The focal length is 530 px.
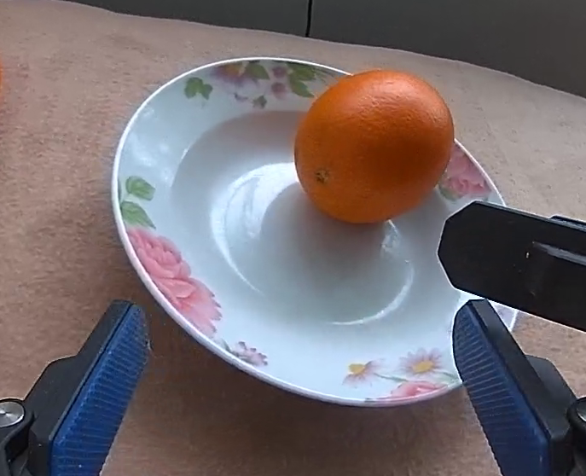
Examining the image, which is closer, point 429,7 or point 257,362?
point 257,362

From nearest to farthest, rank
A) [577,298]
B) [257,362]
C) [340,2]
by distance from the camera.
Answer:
[577,298]
[257,362]
[340,2]

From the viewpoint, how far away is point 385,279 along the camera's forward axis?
0.230 metres

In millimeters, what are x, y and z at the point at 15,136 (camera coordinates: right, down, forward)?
(-128, -43, 215)

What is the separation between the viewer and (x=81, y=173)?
0.707 feet

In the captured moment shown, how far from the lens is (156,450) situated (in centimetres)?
16.0

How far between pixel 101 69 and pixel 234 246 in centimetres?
13.0

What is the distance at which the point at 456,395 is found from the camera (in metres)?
0.204

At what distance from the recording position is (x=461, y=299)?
0.215m

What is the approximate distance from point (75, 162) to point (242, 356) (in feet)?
0.401

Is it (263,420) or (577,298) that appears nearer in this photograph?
(577,298)

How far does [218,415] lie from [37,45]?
216 millimetres

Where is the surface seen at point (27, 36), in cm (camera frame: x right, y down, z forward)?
(-15.1, -10.9, 25.2)

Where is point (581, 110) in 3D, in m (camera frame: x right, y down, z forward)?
(0.267, -0.111, 0.422)

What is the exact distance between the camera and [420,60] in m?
0.371

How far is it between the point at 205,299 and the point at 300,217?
75 millimetres

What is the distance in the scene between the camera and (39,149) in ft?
0.710

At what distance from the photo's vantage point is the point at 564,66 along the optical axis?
601 mm

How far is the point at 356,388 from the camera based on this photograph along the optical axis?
16.6 centimetres

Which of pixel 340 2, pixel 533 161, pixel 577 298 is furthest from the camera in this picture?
pixel 340 2

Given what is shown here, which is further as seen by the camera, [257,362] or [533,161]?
[533,161]

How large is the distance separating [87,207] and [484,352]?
0.167 m

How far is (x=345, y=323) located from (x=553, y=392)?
0.129m
